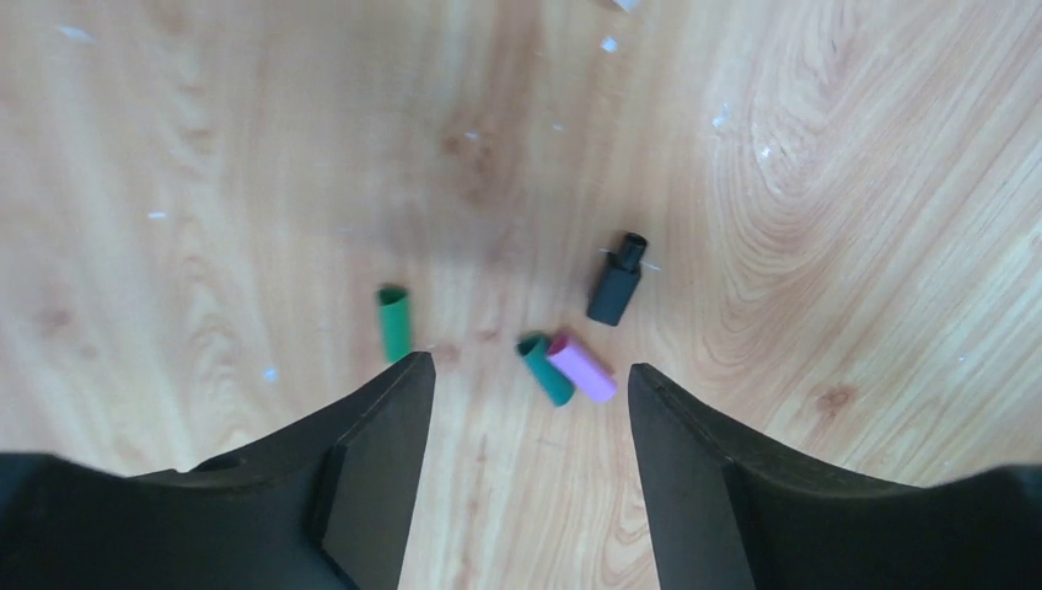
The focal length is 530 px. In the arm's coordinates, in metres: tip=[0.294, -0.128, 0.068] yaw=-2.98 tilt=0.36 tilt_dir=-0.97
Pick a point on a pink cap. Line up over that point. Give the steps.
Pink cap: at (569, 357)
Where the gripper would land: (554, 272)
Offset right in the image ~ 0.008 m
Offset up in the image ~ -0.032 m
Image right, in the arm's axes = (cos(yaw), sin(yaw)) = (cos(-2.98), sin(-2.98)) = (-0.987, -0.161)
Image up, in the arm's axes = (-sin(yaw), cos(yaw)) = (0.161, -0.987)
Move = offset right * image right + offset up * image up = 0.008 * (-0.987, -0.161) + (-0.032) * (0.161, -0.987) = (-0.013, 0.030) m
New position = tip + move = (0.294, -0.128) + (-0.013, 0.030) = (0.281, -0.098) m
Distance to move = sqrt((-0.013)**2 + 0.030**2) = 0.033 m
Lined up before moving (within 0.02 m)? 0.033 >= 0.02, so no
